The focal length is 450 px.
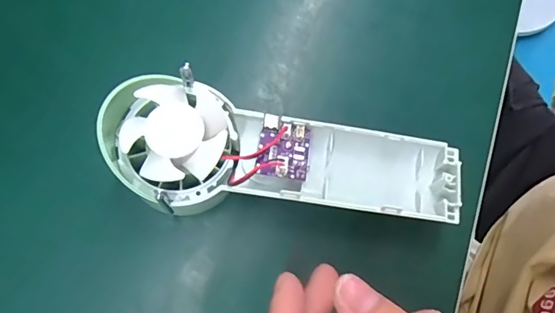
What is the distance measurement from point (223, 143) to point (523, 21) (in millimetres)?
1312

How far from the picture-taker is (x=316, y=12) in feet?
0.927

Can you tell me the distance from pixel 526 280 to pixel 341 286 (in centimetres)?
14.9

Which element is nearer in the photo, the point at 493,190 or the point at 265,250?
the point at 265,250

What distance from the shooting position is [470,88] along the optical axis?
272 millimetres

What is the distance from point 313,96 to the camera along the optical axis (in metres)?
0.263

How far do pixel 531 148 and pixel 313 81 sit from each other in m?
0.248

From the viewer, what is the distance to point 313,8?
283 mm

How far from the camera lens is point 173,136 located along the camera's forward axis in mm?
199

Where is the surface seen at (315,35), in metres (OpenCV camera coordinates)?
(0.023, -0.075, 0.275)

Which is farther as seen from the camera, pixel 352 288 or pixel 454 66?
pixel 454 66

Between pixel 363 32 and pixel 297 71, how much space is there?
50 mm

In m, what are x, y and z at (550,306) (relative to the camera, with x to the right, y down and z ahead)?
(0.147, 0.080, 0.239)

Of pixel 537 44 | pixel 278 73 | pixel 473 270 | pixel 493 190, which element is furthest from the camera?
pixel 537 44

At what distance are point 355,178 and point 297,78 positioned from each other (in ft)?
0.239

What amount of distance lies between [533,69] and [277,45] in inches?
46.22

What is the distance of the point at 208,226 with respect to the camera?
0.232 metres

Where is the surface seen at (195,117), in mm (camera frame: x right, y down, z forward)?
(-37, -18, 204)

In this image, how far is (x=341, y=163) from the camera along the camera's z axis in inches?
9.11

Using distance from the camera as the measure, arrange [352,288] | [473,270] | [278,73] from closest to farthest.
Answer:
[352,288] → [278,73] → [473,270]

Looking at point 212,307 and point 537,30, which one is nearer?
point 212,307

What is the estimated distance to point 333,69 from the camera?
26.8 centimetres

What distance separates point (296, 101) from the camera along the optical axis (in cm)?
26.1
